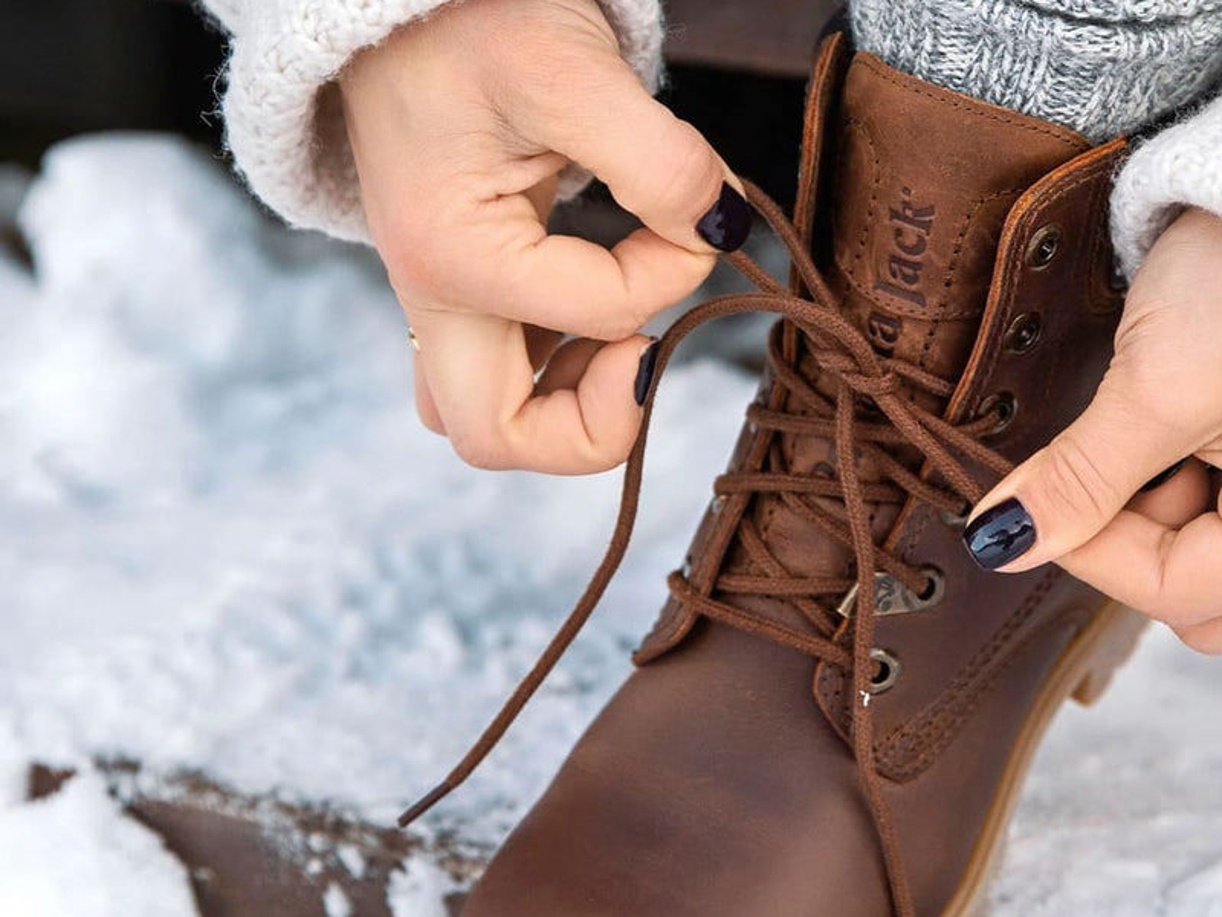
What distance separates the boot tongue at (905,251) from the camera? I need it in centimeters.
58.2 centimeters

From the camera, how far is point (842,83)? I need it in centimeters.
59.5 centimeters

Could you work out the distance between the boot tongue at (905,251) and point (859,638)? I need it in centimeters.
9.7 centimeters

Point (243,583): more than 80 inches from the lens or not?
no

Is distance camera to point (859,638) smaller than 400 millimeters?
no

